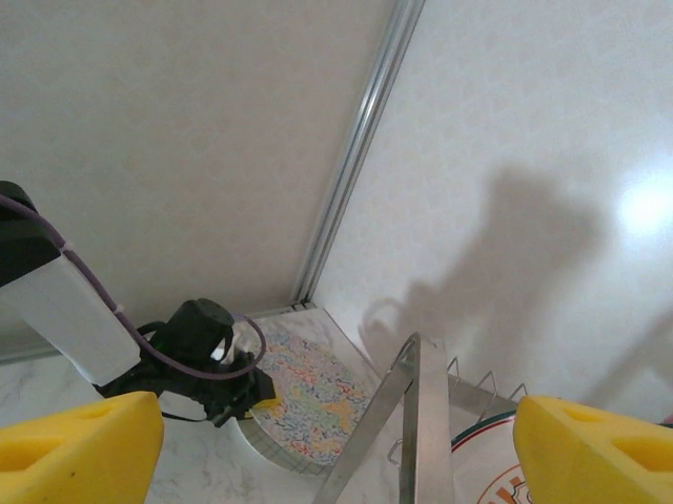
estimated depth of the dish rack at pixel (426, 410): 23.3 centimetres
foreground pick, pixel (606, 244) vs pixel (218, 248): pixel (606, 244)
Euclidean pixel (515, 291)–pixel (115, 462): 59.7 centimetres
est. distance the dish rack at pixel (426, 410) to pixel (23, 277): 29.8 centimetres
measured depth of pixel (123, 445): 7.8 centimetres
pixel (23, 277) distance to camera: 30.2 centimetres
